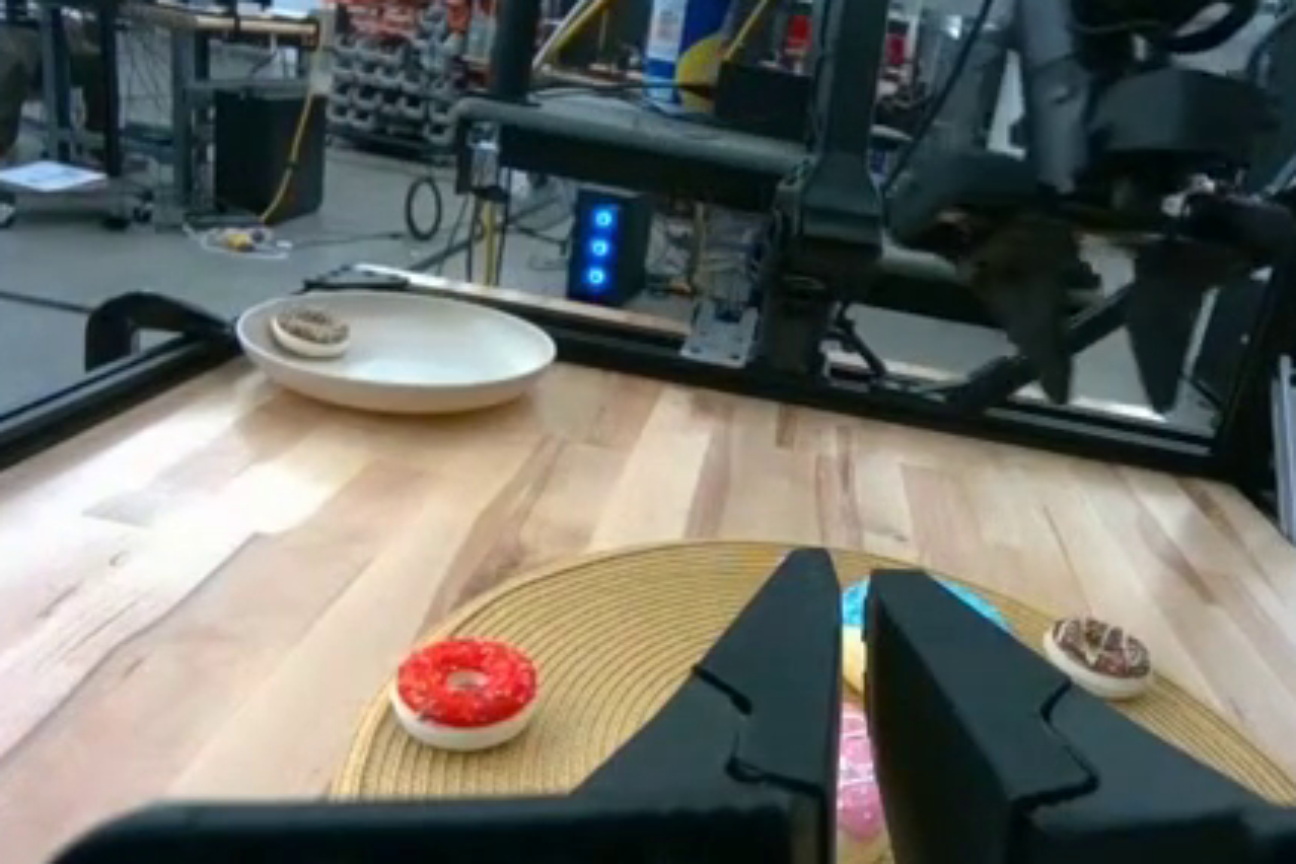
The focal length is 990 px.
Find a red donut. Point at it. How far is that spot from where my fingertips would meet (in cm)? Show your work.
Where the fingertips would meet: at (863, 598), depth ≈ 11.0 cm
Red donut: at (463, 689), depth ≈ 33.1 cm
Forward = object depth − fingertip depth = 33.1 − 11.0 = 22.1 cm
Right of the fingertips ≈ -11.4 cm
Down from the fingertips ≈ 6.9 cm
Distance = √(forward² + right² + down²) = √(22.1² + (-11.4)² + 6.9²) = 25.8 cm
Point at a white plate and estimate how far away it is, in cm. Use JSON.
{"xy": [442, 357], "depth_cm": 66.0}
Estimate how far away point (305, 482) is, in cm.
47.2
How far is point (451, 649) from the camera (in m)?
0.346
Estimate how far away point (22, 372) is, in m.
2.109
